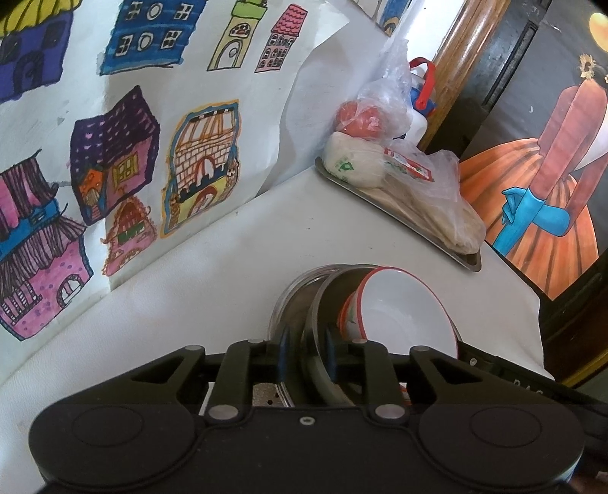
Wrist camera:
what is distance of point (273, 485) to the camera
Use cm.
4cm

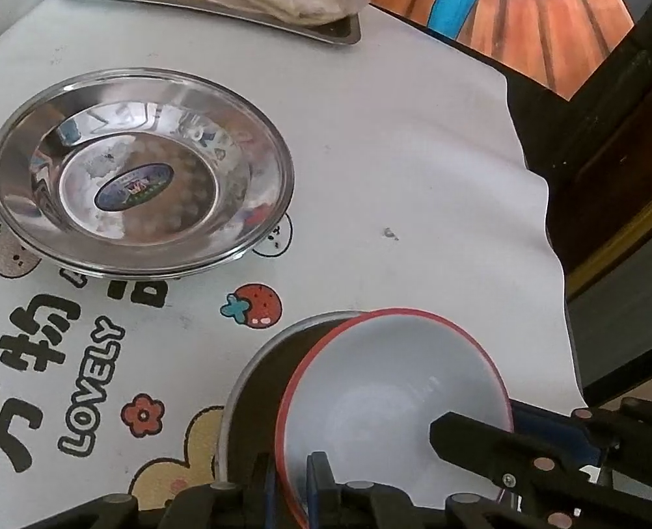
what is distance of point (500, 265) to the camera
Use cm.
35cm

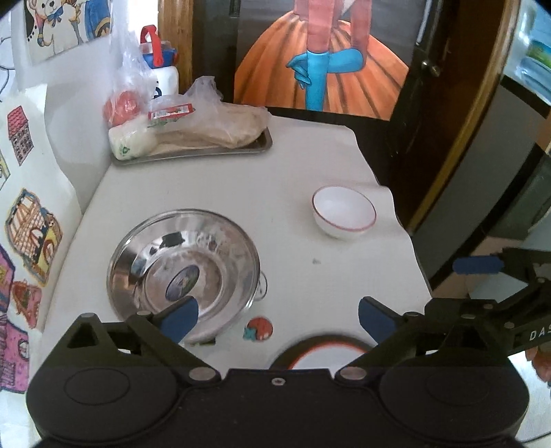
what is distance of point (242, 19) to the camera
Use cm.
55cm

